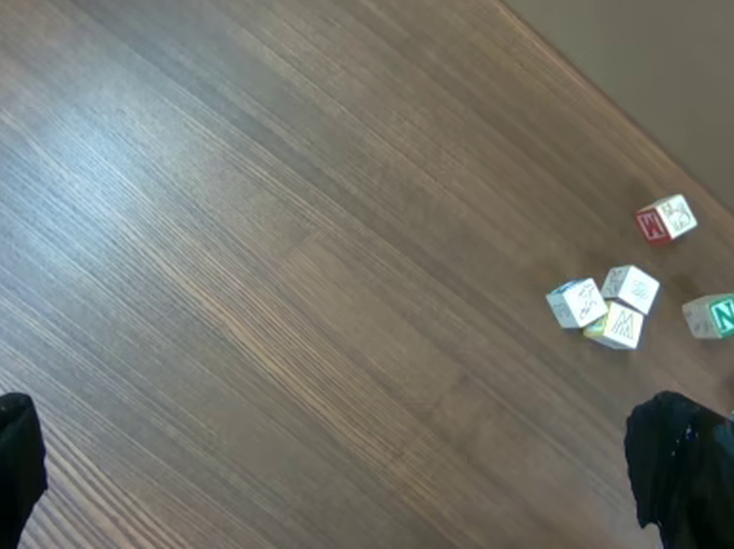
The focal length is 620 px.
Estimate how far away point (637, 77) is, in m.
0.543
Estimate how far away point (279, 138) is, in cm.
50.0
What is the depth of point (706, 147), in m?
0.552
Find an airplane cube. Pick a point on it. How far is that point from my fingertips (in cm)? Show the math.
Where the fingertips would meet: at (340, 426), depth ≈ 9.5 cm
Airplane cube: at (576, 300), depth ≈ 49.1 cm
Forward = object depth - fingertip depth = 49.1 - 9.5 = 39.6 cm
Right of the fingertips ≈ 18.3 cm
Down from the fingertips ≈ 4.0 cm
Total distance = sqrt(forward^2 + right^2 + down^2) = sqrt(39.6^2 + 18.3^2 + 4.0^2) = 43.8 cm
